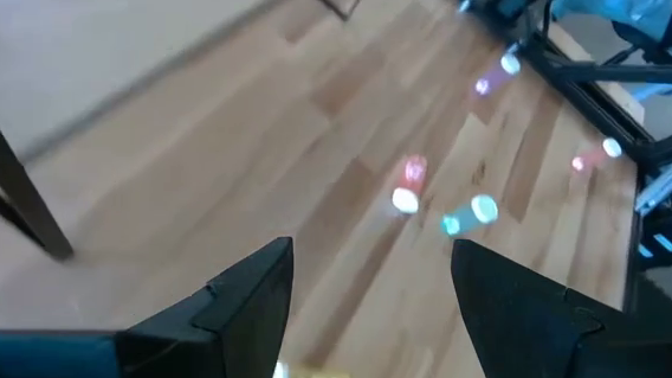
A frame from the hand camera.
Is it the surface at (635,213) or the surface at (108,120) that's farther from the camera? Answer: surface at (635,213)
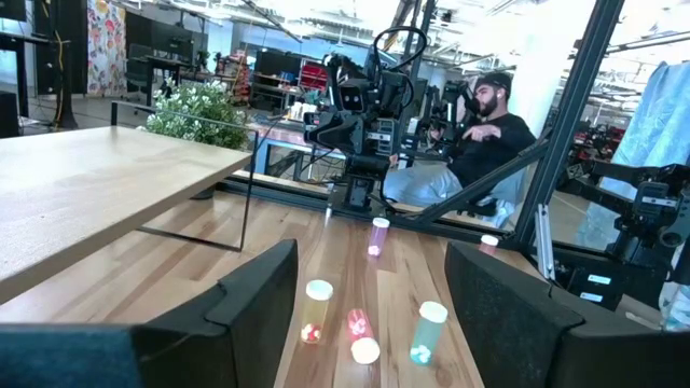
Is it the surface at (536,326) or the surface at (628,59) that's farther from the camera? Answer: surface at (628,59)
